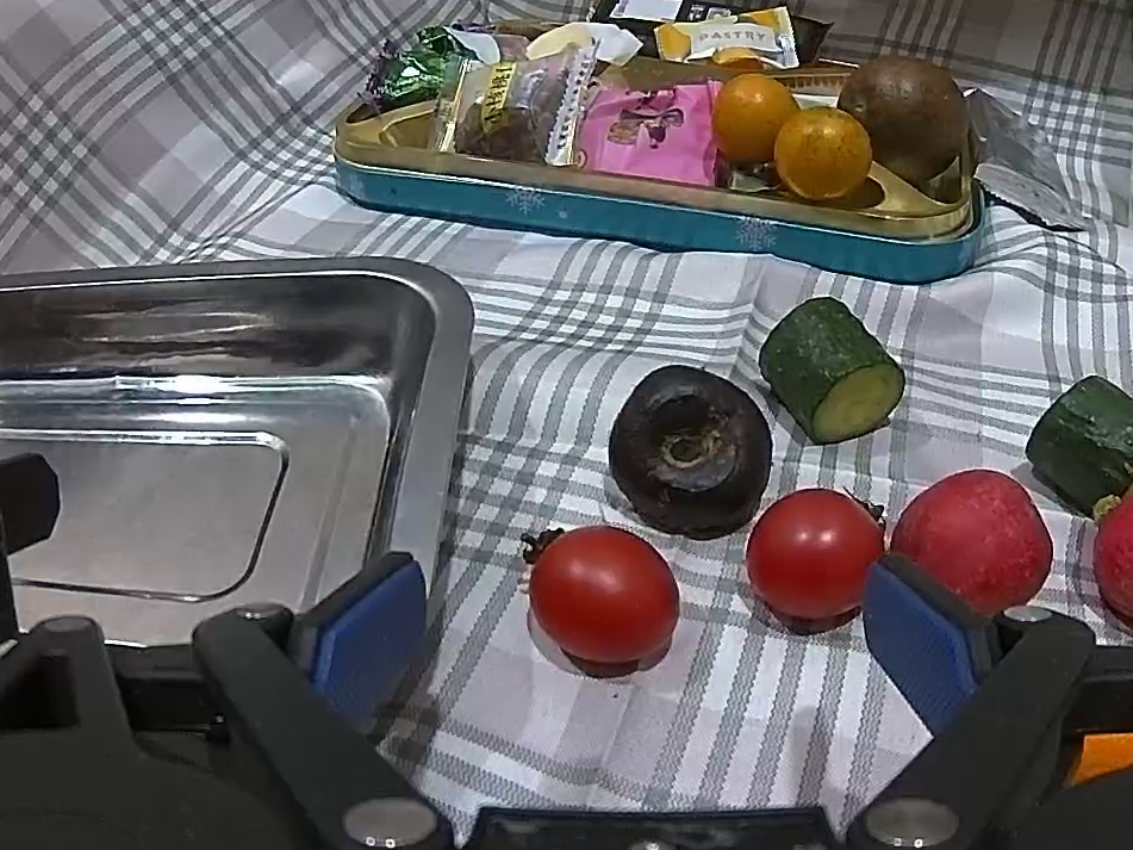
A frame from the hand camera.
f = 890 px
To sit in the horizontal centre of the image, should the orange at (822, 151) move right or left?
a) right b) left
-> b)
Relative to the cherry tomato at (815, 545), which way is the silver tray at (247, 432) in the photo: right or left?
a) right b) left
-> b)
Looking through the camera, how would the dark green cucumber chunk at (835, 378) have to move, left/right, up/down and forward/back, to end up at the silver tray at (247, 432)?
a) left: 7.3 inches, down: 0.7 inches, forward: 0.3 inches b) right: 7.3 inches, down: 0.7 inches, forward: 0.3 inches
-> a)
quick depth q: does the orange at (822, 151) need to go farther from the cam or closer to the cam to get to the cherry tomato at (815, 545)?
a) closer b) farther
-> a)
